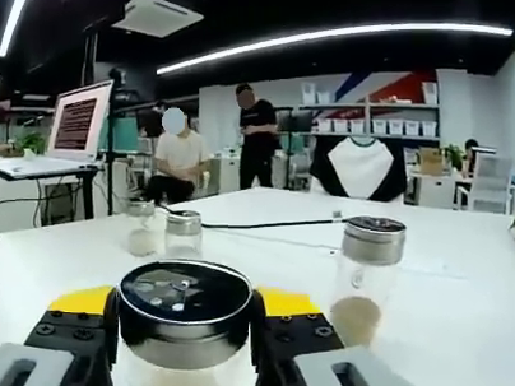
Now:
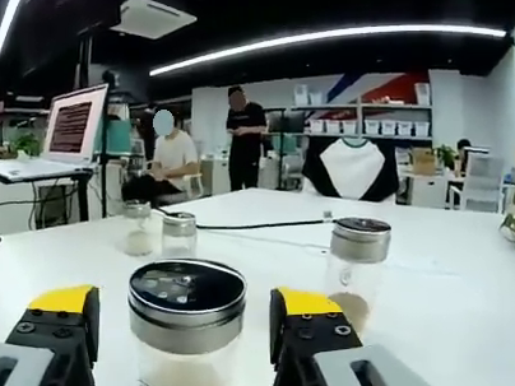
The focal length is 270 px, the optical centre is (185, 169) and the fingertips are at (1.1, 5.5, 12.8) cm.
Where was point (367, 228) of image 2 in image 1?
[381, 228]
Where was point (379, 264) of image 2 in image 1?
[393, 266]
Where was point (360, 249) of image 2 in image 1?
[374, 249]
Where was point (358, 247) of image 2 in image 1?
[373, 248]
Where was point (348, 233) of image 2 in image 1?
[361, 233]
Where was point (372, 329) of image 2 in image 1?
[384, 335]
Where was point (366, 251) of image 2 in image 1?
[381, 252]
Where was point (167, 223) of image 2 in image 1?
[171, 222]
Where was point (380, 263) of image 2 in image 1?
[394, 265]
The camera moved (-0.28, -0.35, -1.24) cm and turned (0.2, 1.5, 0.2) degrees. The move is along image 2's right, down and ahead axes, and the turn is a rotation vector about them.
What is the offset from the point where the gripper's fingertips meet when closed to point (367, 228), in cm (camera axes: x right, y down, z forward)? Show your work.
In image 1: (381, 228)
Lens distortion: too large to triangulate
Depth by eye ≈ 17.2 cm
Right of the camera ≈ 14.3 cm
Down from the camera ≈ 4.6 cm
From the fingertips = (right, down, depth) - fingertips = (14.3, 4.6, 17.2) - (1.1, 5.5, 12.8) = (13.2, -0.9, 4.4) cm
Between the fingers? no
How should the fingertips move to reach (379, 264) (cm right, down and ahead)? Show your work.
In image 1: (393, 266)
Lens distortion: too large to triangulate
Depth by eye ≈ 16.2 cm
Right of the camera ≈ 15.3 cm
Down from the camera ≈ 7.5 cm
From the fingertips = (right, down, depth) - fingertips = (15.3, 7.5, 16.2) - (1.1, 5.5, 12.8) = (14.2, 2.0, 3.4) cm
Between the fingers? no
